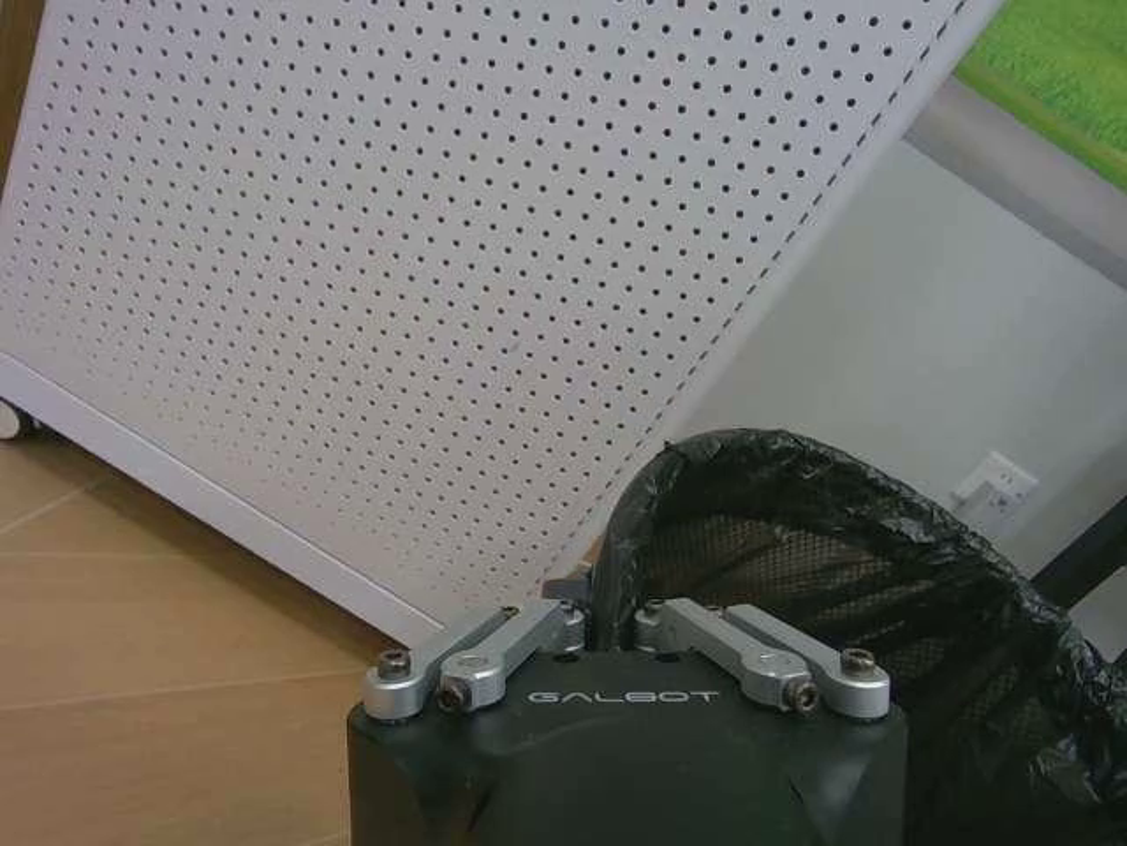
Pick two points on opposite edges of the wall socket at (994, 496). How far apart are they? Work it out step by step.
True size ≈ 8.0 cm
Endpoints: (969, 476), (1015, 512)
Size in the image = √((1015 − 969)² + (512 − 476)²) = 58 px
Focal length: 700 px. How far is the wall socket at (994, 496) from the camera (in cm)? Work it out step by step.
Distance from the camera = focal length × true size / size in the image = 700 × 8.0 / 58 = 96.6 cm
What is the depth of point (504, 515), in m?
0.562
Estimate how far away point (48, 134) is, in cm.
51.6
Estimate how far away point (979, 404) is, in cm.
97.6
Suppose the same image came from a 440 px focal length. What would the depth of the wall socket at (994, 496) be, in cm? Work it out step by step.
Distance from the camera = focal length × true size / size in the image = 440 × 8.0 / 58 = 60.7 cm
